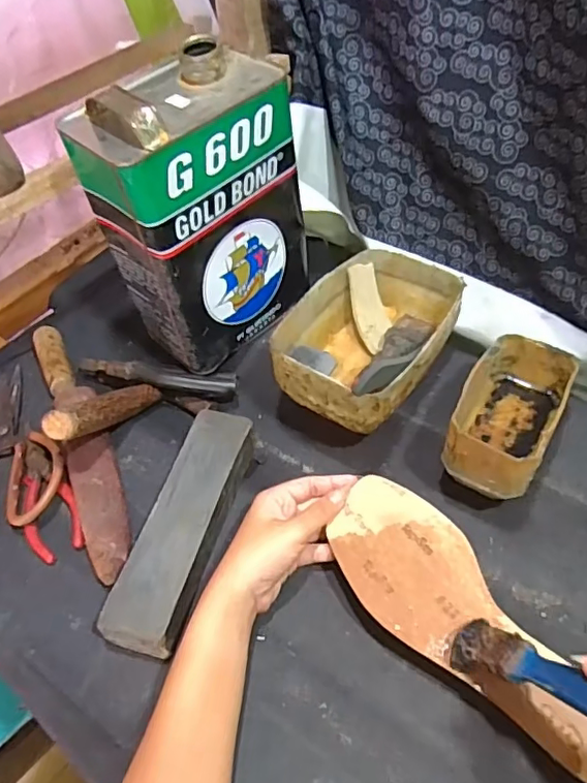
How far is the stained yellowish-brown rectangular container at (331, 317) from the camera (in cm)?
54.6
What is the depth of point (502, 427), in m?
0.452
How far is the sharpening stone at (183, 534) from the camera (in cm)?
45.9
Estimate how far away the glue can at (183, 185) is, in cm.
53.2
